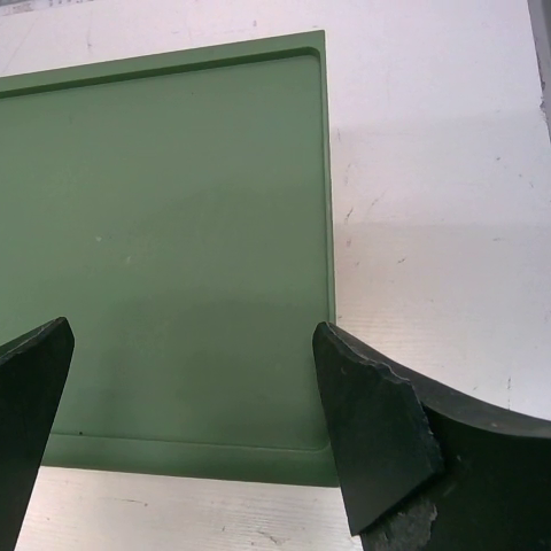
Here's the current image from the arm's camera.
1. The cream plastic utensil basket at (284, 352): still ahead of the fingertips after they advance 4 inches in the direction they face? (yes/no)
The camera can't see the cream plastic utensil basket from here.
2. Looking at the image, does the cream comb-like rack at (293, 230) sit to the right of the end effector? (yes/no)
The camera can't see the cream comb-like rack from here.
